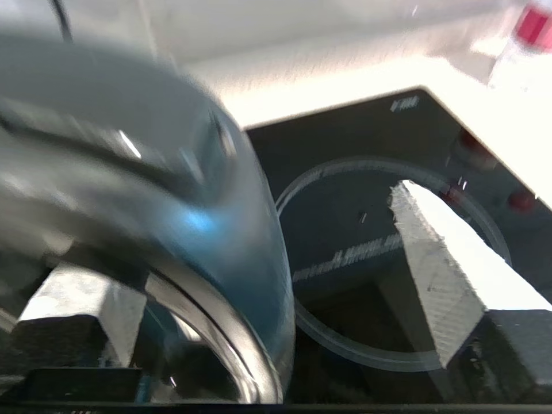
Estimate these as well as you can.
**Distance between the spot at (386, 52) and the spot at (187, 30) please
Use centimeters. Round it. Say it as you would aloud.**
twenty-five centimetres

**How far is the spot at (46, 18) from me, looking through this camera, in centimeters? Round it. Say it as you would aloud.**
thirty-two centimetres

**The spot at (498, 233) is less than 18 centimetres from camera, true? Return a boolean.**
false

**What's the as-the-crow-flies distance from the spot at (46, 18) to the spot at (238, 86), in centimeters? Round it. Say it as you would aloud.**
twenty centimetres

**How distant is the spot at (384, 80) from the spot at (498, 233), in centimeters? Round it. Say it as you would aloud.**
twenty-two centimetres

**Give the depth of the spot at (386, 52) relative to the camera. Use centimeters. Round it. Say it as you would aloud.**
forty-seven centimetres

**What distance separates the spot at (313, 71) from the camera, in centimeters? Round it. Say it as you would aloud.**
forty-five centimetres

